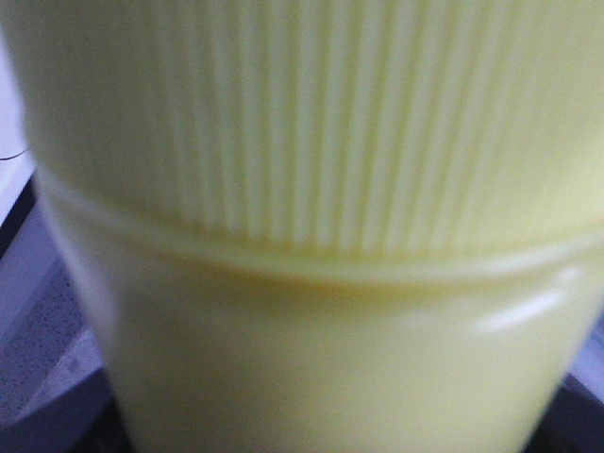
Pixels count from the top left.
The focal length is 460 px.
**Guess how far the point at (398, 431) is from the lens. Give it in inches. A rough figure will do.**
around 2 in

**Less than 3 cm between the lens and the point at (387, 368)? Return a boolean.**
false

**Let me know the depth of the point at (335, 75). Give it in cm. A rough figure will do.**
around 5 cm

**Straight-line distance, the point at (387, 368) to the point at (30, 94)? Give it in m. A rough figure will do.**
around 0.06 m

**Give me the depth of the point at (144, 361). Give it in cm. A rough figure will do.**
around 5 cm

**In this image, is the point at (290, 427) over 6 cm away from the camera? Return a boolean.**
false

